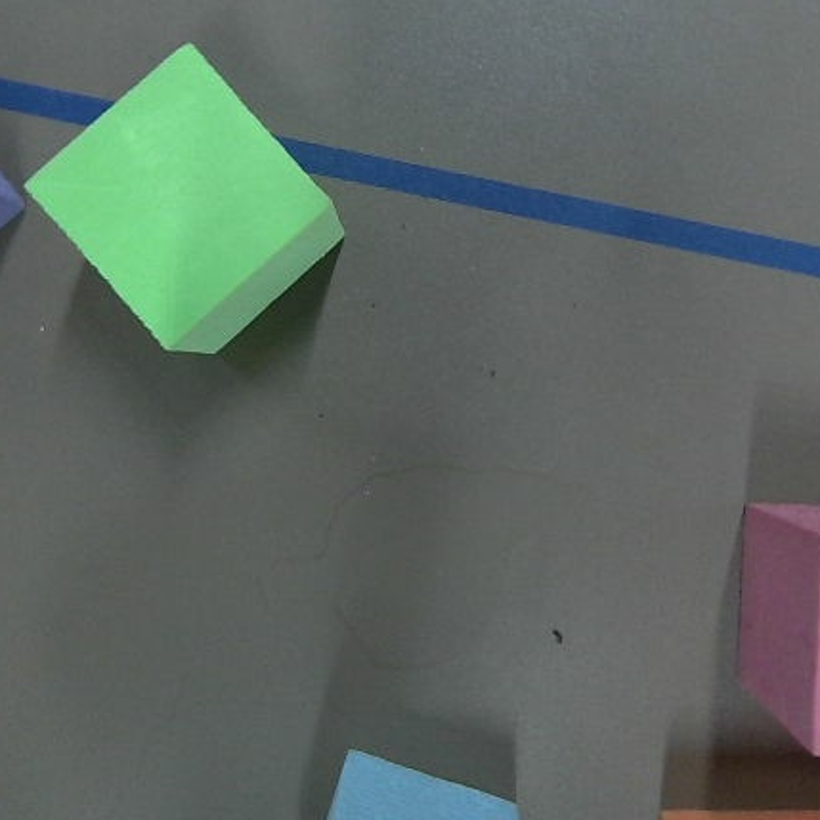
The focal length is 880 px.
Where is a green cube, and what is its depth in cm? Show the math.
Position in the image: (178, 197)
Edges: (107, 279), (270, 135)
Size in the image = sqrt((270 - 107)^2 + (279 - 135)^2) = 217 px
Actual size ≈ 5.9 cm
Distance from the camera = focal length * actual size / size in the image = 880 * 5.9 / 217 = 23.9 cm
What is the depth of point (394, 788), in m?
0.279
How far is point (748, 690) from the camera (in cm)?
29.4
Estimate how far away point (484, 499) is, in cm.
29.7
